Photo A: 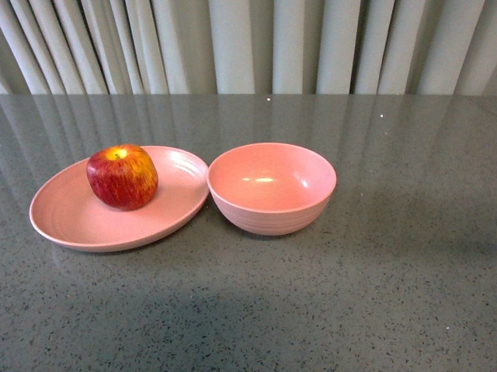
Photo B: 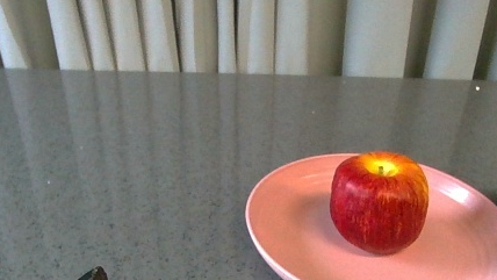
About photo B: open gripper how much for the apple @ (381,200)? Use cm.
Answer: Probably around 7 cm.
